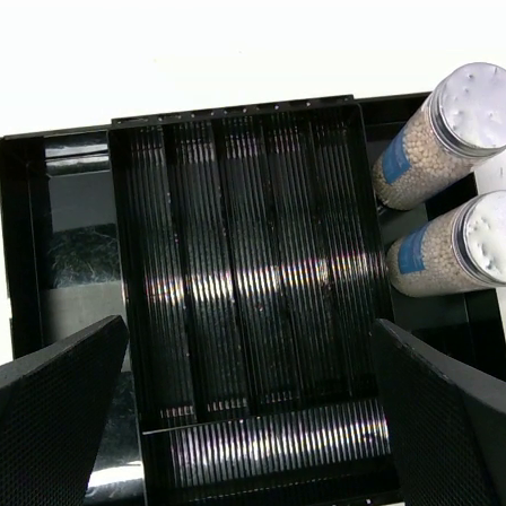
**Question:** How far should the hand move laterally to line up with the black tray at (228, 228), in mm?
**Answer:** left by 28 mm

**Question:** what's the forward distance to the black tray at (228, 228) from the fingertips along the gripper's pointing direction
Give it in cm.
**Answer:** 19.9 cm

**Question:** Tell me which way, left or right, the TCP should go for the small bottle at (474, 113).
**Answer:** right

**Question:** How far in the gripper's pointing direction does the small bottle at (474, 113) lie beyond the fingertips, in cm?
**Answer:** 16.4 cm

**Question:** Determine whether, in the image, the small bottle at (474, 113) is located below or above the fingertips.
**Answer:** above

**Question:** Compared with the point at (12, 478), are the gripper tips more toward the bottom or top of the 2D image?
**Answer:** top

